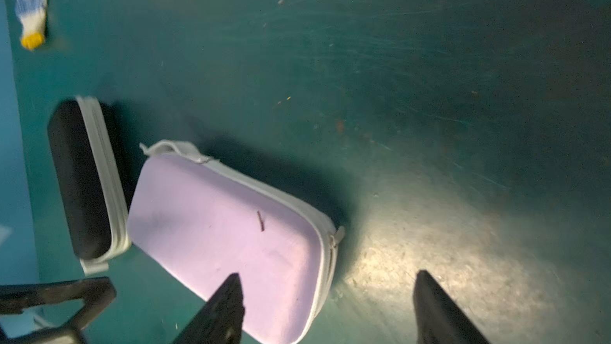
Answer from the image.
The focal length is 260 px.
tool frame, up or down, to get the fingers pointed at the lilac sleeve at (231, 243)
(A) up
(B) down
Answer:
(B)
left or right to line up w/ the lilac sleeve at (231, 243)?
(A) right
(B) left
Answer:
(B)
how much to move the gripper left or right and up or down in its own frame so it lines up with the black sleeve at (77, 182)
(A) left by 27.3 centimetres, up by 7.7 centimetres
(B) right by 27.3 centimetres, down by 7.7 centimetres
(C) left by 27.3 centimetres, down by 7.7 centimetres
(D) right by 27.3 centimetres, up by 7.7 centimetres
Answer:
(C)
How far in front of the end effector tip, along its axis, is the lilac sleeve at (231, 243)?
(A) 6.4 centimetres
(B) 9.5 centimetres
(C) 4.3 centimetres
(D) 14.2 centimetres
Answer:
(A)
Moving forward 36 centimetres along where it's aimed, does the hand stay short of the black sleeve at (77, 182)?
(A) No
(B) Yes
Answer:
(A)
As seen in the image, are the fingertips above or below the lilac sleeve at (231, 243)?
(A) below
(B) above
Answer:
(A)
